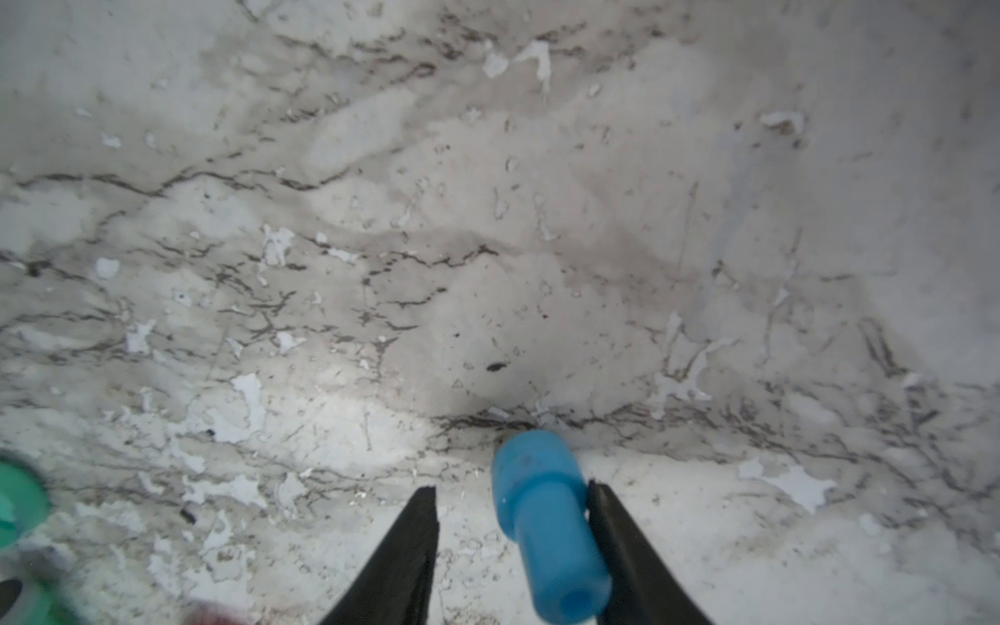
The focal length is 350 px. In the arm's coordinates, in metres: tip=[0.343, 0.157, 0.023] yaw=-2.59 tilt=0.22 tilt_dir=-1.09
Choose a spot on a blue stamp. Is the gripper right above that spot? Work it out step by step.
Blue stamp: at (541, 503)
Where the gripper would land: (504, 510)
Error right in the picture ~ 0.009 m
Error up in the picture ~ 0.010 m
Picture right, in the arm's axes = (cos(yaw), sin(yaw)) = (cos(-2.59), sin(-2.59)) = (-0.852, -0.524)
Picture up, in the arm's axes = (-sin(yaw), cos(yaw)) = (0.524, -0.852)
Move = error right * picture right + error up * picture up = 0.009 * (-0.852, -0.524) + 0.010 * (0.524, -0.852) = (-0.002, -0.013) m
Target = tip + move = (0.343, 0.157) + (-0.002, -0.013) = (0.341, 0.144) m
Length of the move = sqrt((-0.002)**2 + (-0.013)**2) = 0.013 m
Lined up (within 0.02 m)? 0.013 < 0.02, so yes
